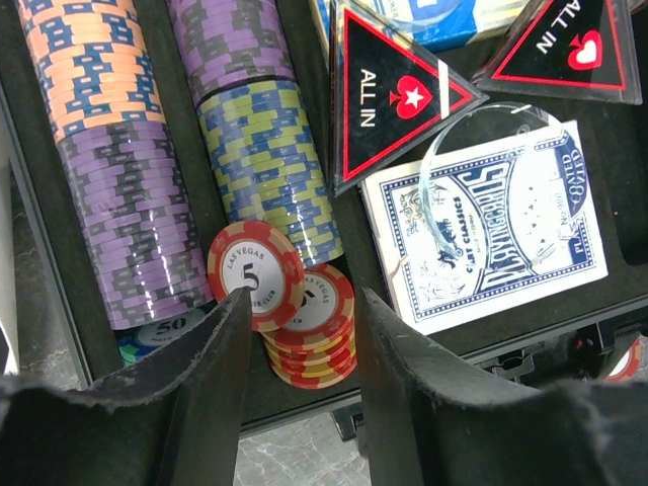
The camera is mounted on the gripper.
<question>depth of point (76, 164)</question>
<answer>142 mm</answer>
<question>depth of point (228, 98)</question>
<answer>147 mm</answer>
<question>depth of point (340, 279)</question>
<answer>171 mm</answer>
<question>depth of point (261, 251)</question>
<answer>142 mm</answer>
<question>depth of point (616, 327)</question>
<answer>194 mm</answer>
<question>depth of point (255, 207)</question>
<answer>150 mm</answer>
